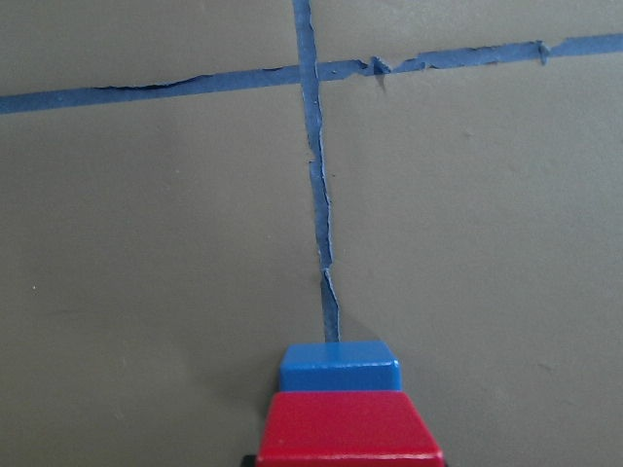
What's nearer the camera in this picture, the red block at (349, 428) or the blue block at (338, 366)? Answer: the red block
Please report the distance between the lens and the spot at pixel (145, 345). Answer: 23.7 centimetres
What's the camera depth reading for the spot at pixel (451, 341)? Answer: 23.4 centimetres
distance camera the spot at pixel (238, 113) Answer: 24.2 centimetres
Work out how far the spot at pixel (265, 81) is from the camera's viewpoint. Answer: 24.3 centimetres
